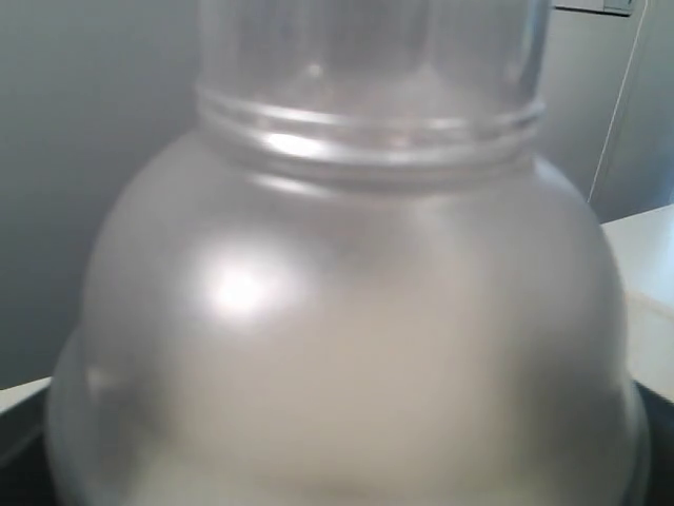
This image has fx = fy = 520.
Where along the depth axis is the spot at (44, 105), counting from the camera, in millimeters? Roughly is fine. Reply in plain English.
The z-distance from the camera to the spot at (44, 105) is 688 mm.
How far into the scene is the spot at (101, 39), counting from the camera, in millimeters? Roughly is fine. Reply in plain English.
In this image, the depth of the spot at (101, 39) is roughly 690 mm.
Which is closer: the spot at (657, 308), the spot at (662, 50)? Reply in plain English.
Of the spot at (662, 50) and the spot at (657, 308), the one nearer the lens is the spot at (657, 308).
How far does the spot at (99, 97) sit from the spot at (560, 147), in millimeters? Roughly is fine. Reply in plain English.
The spot at (560, 147) and the spot at (99, 97) are 1135 mm apart.
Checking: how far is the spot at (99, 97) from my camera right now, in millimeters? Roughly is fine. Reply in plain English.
The camera sees the spot at (99, 97) at a depth of 717 mm.
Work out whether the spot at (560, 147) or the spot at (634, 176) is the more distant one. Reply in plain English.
Given the spot at (560, 147) and the spot at (634, 176), the farther one from the lens is the spot at (634, 176).
